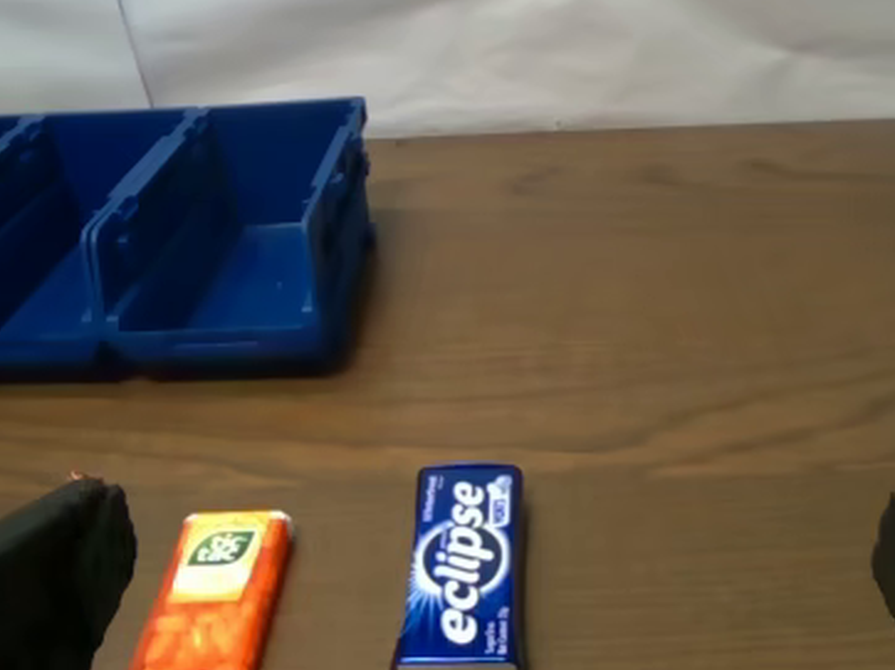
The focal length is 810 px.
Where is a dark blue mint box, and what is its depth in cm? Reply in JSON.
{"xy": [461, 639], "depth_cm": 24.2}
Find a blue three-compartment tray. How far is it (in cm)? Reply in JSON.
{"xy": [144, 236], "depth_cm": 38.8}
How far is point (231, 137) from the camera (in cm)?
47.7
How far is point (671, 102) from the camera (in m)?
0.596
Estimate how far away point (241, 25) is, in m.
0.569
